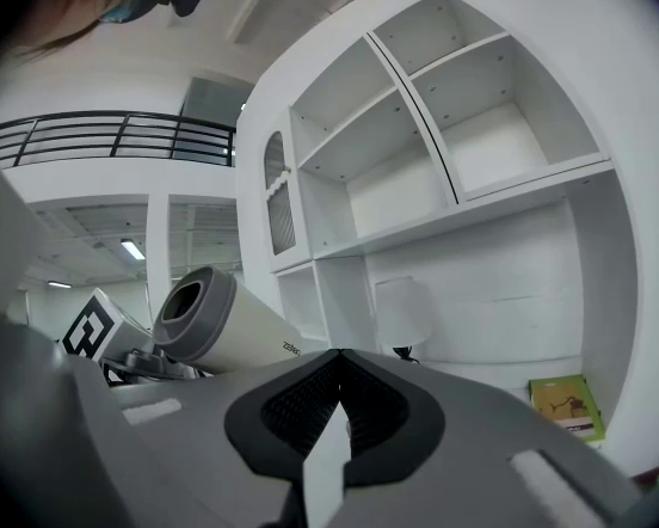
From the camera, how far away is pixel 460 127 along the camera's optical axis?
0.381 meters

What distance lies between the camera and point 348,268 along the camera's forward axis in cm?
63.0

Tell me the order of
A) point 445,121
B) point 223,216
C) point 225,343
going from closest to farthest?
point 225,343, point 445,121, point 223,216

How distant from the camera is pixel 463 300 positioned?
17.63 inches

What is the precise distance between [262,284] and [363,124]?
4.498ft

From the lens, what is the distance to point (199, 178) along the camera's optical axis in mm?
1734

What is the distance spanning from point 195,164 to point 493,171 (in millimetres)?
2573

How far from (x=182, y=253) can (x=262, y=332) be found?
429.2 centimetres

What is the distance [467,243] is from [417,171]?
0.908 feet

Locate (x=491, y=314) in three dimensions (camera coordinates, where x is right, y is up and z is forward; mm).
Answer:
(456, -146, 389)

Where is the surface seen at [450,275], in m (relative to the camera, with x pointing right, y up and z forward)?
(0.365, -0.034, 0.476)

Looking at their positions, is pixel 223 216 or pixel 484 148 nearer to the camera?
pixel 484 148

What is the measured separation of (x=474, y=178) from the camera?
38.4cm

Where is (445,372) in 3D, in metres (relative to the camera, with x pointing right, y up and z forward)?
(0.372, -0.355, 0.465)

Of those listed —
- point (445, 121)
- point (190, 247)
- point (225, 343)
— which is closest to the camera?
point (225, 343)

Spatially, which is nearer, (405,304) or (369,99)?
(405,304)

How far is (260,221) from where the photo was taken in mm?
1416

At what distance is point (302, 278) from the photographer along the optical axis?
812 mm

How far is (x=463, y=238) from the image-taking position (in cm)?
43.9

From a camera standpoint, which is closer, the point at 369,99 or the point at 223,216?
the point at 369,99

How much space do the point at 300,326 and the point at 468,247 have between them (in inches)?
27.01

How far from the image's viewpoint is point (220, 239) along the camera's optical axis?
10.947 ft

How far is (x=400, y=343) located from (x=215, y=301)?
44.7 cm
